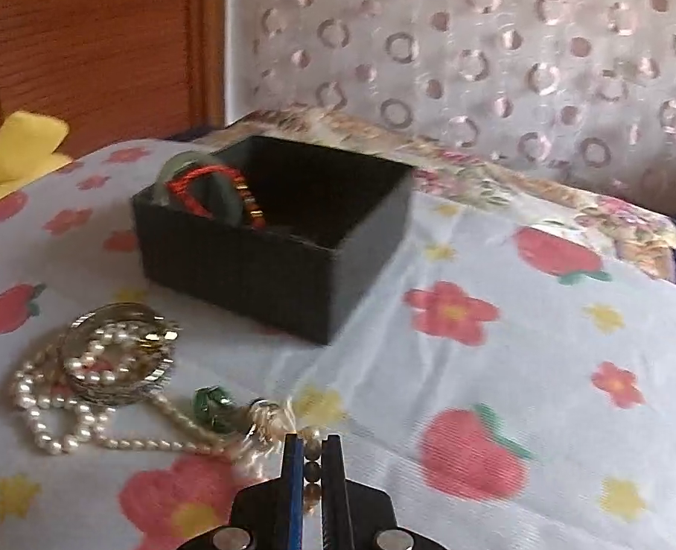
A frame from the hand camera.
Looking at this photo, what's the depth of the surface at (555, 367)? Roughly 22.9 cm
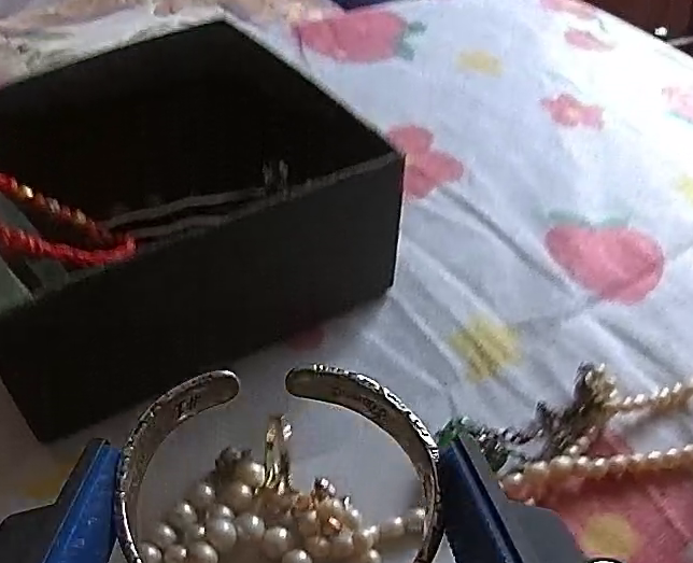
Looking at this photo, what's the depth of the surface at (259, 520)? Roughly 15.9 cm
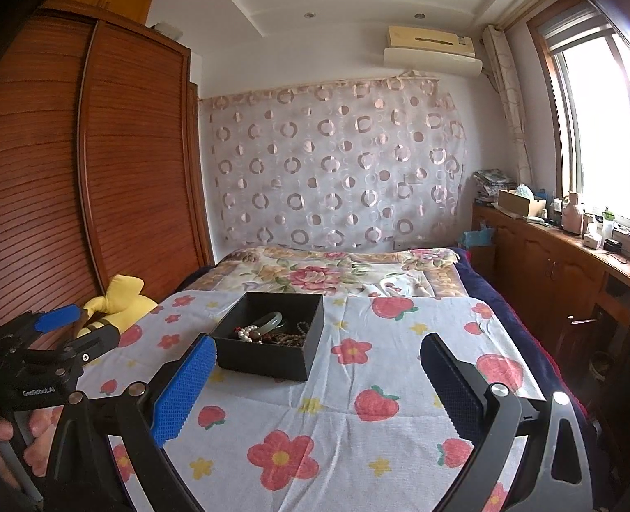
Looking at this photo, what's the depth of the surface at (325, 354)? Roughly 32.9 cm
